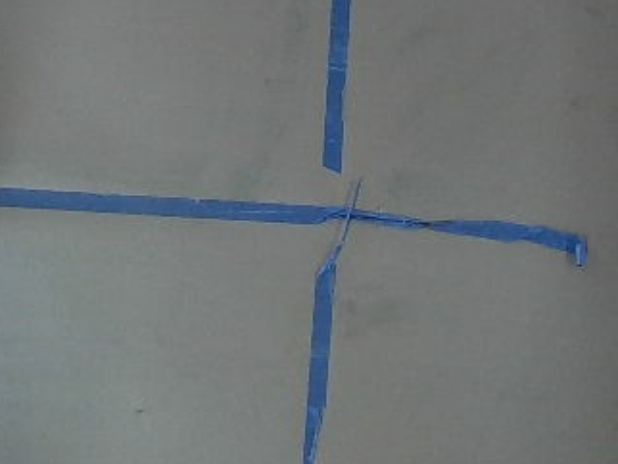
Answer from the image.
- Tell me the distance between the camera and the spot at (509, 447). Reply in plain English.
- 473 millimeters, roughly.
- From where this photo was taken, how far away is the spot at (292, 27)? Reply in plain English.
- Somewhere near 454 millimeters.
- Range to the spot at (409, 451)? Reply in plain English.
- Around 471 millimeters.
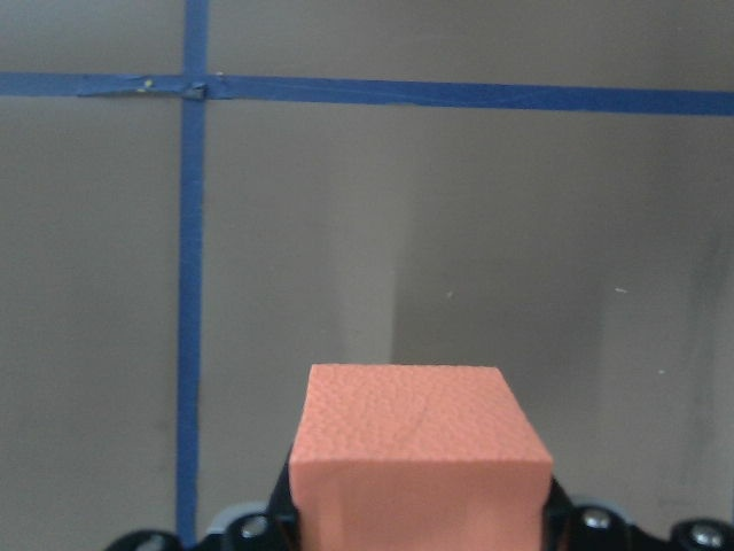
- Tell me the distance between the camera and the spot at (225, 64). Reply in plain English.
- 220 millimeters, roughly.
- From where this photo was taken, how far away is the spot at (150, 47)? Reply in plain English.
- Somewhere near 220 millimeters.
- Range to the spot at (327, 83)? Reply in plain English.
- Around 219 millimeters.
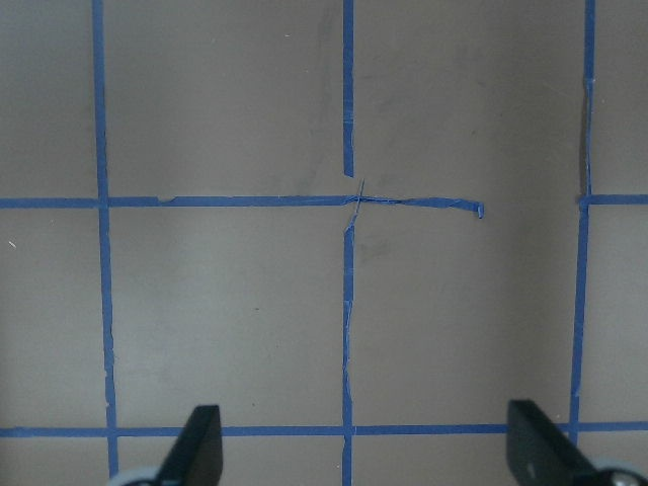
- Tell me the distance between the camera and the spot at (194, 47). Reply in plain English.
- 448 millimeters, roughly.
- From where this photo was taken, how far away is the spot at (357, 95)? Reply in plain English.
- Somewhere near 453 millimeters.
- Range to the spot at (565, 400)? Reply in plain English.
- Around 482 millimeters.
